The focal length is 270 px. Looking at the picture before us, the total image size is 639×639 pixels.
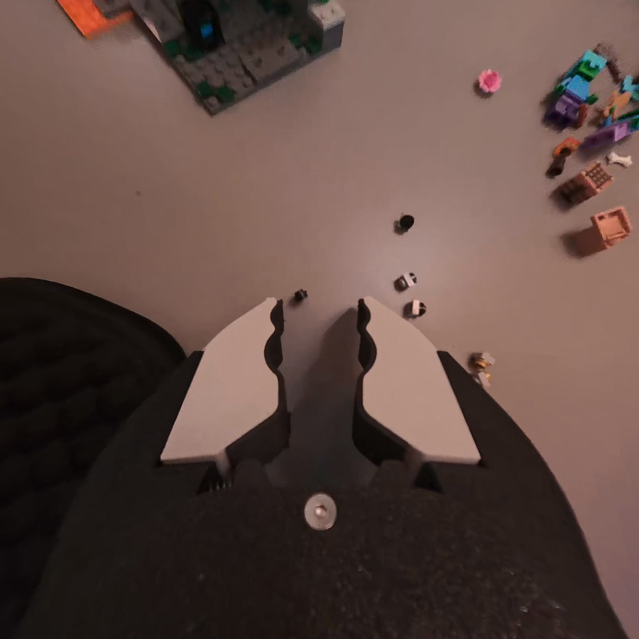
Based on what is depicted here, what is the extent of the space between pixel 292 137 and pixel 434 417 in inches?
6.69

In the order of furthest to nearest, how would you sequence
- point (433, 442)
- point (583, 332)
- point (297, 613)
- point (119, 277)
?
point (583, 332), point (119, 277), point (433, 442), point (297, 613)

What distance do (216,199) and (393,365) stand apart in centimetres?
13.3

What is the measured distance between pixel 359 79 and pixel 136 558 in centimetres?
23.6

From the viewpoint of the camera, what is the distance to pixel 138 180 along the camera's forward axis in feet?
0.496

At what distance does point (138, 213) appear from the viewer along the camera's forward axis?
0.488ft

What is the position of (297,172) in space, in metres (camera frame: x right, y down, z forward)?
(-0.013, -0.086, 0.161)

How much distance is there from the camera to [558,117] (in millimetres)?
180

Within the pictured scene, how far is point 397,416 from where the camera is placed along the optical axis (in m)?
0.071

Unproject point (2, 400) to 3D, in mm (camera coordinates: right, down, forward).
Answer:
(-130, 33, 113)

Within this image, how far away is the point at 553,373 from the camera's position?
158 mm

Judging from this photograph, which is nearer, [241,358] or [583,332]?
[241,358]

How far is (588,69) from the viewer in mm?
174

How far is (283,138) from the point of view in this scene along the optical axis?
0.535ft

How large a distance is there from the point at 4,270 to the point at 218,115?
139mm

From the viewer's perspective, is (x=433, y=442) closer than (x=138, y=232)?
Yes

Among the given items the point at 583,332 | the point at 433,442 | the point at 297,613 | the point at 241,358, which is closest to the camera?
the point at 297,613

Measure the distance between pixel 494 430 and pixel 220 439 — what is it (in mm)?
67

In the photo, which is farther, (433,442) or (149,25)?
(149,25)

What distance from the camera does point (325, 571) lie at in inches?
1.67

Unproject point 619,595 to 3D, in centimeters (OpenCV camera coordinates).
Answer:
(16.0, 14.7, 14.6)

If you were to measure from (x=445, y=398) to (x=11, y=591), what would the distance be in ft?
0.568

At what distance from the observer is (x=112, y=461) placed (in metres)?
0.061
